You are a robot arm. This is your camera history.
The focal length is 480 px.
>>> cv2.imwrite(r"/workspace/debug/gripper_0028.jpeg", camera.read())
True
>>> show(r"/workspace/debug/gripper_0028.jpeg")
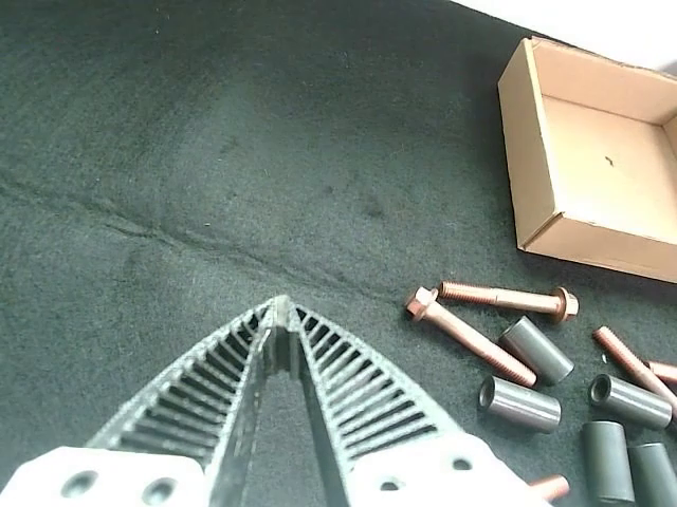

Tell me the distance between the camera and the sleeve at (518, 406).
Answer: Approx. 21.8 cm.
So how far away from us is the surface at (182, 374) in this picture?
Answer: Approx. 9.6 cm.
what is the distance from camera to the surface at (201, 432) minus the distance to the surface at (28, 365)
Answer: Approx. -10.7 cm.
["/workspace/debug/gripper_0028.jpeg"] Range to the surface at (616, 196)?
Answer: Approx. 31.1 cm.
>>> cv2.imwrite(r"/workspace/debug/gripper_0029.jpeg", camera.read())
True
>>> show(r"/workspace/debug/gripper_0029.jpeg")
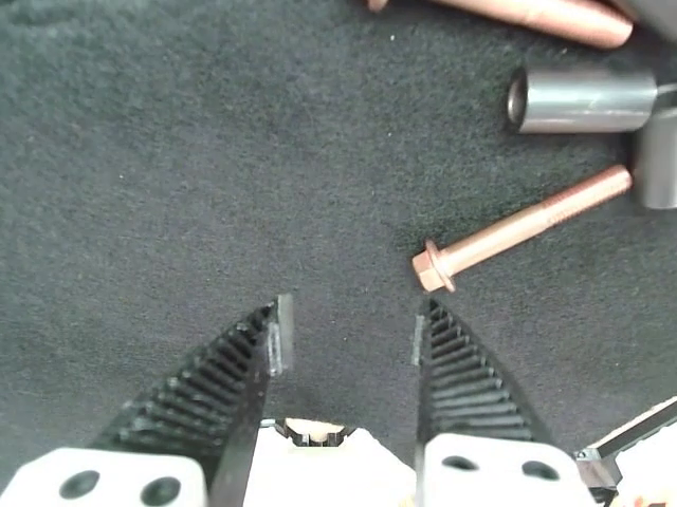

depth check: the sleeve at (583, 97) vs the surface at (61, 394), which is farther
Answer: The surface at (61, 394).
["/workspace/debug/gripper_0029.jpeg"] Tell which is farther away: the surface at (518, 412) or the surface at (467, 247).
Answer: The surface at (467, 247).
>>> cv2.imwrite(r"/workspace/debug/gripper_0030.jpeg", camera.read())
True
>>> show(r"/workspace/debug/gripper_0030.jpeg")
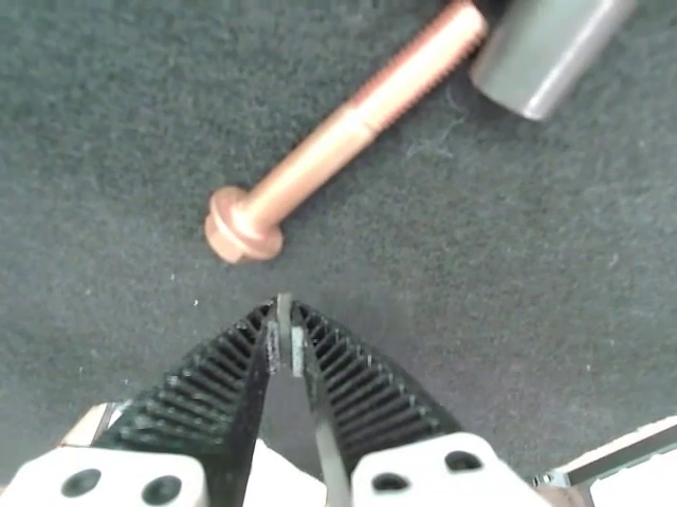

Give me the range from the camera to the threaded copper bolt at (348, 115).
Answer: Approx. 10.1 cm.
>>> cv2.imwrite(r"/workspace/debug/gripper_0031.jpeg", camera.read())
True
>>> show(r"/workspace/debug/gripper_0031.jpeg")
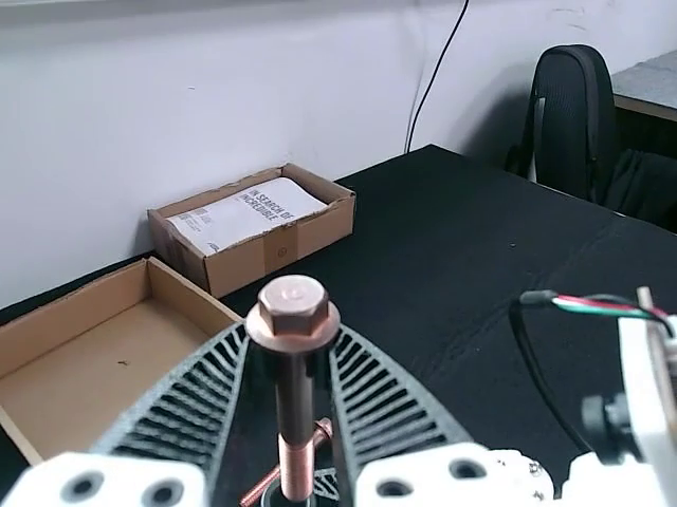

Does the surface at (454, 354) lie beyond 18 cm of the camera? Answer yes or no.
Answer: Yes.
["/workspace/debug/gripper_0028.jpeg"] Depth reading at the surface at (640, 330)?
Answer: Approx. 27.3 cm.
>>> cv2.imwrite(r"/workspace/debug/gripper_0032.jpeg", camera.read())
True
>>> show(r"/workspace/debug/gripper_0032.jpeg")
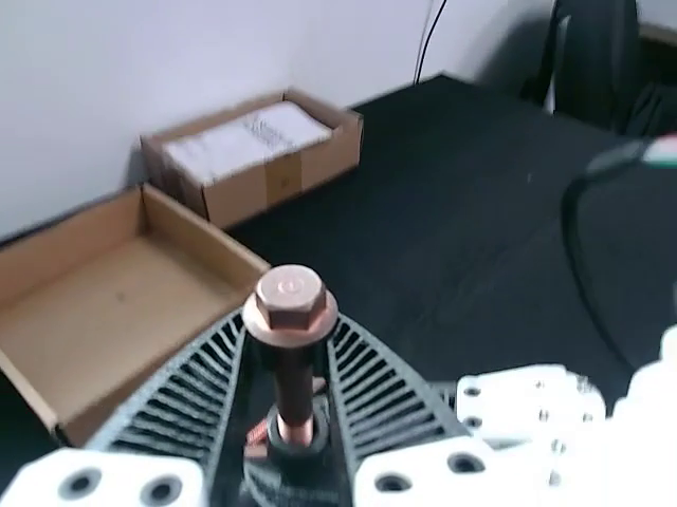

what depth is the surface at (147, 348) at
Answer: Approx. 30.4 cm.
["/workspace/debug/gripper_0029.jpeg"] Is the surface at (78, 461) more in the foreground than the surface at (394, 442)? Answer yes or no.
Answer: Yes.
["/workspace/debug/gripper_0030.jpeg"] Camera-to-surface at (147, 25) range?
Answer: Approx. 10.2 cm.
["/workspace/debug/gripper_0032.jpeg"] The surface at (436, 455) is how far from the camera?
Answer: Approx. 7.2 cm.
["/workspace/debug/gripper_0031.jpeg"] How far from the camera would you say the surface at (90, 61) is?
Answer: Approx. 39.0 cm.
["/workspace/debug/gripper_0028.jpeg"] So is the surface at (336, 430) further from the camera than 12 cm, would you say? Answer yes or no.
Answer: No.
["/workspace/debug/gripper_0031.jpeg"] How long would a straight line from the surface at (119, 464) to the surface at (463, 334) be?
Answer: Approx. 39.1 cm.
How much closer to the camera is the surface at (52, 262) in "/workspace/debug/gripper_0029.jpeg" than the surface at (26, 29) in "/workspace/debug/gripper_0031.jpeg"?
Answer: 17.0 cm.
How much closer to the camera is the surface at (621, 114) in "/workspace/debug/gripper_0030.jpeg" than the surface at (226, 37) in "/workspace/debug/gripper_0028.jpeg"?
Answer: 21.6 cm.
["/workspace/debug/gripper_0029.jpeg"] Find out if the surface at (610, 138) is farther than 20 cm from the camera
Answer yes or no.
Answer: No.
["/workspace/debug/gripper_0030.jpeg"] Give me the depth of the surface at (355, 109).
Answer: Approx. 10.1 cm.
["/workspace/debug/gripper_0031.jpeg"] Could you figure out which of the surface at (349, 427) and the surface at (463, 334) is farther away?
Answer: The surface at (463, 334).
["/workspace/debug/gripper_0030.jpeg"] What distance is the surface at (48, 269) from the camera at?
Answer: Approx. 15.3 cm.
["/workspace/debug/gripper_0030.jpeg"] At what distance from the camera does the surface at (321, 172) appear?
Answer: Approx. 10.9 cm.
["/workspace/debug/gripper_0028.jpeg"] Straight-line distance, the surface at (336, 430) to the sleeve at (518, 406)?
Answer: Approx. 16.2 cm.
